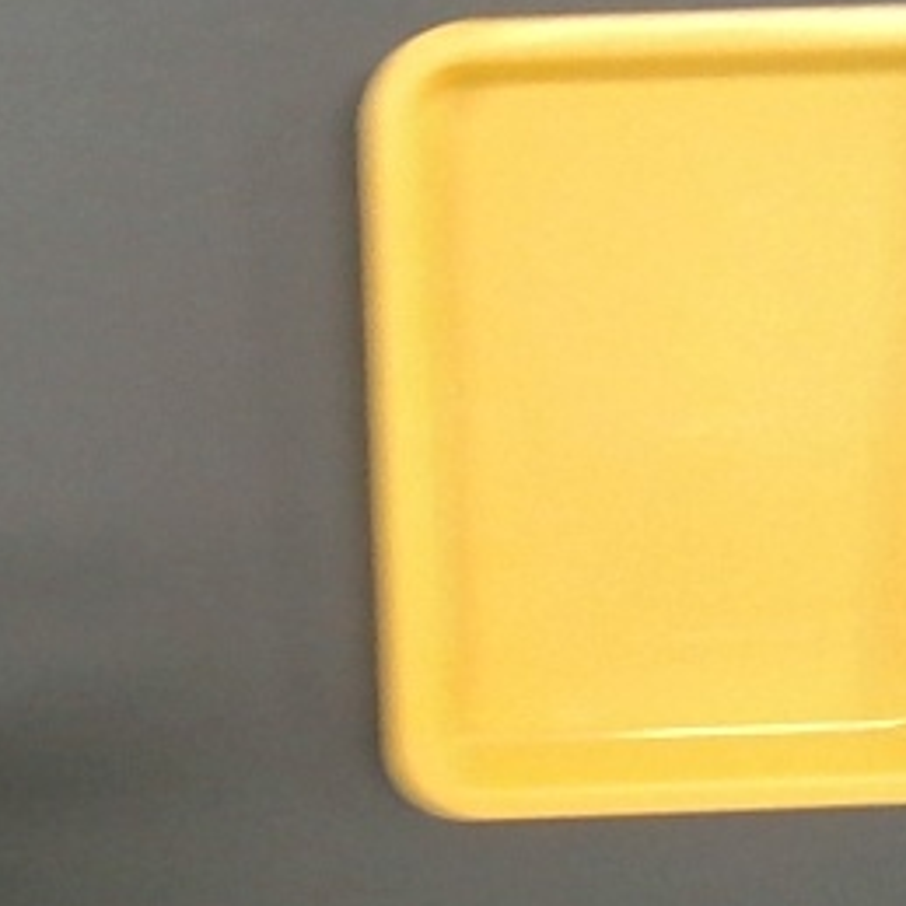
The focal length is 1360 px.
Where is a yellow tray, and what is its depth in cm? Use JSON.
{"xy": [708, 271], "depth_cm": 55.7}
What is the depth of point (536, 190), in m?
0.55
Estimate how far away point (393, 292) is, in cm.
53.6
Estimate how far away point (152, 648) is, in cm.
61.1
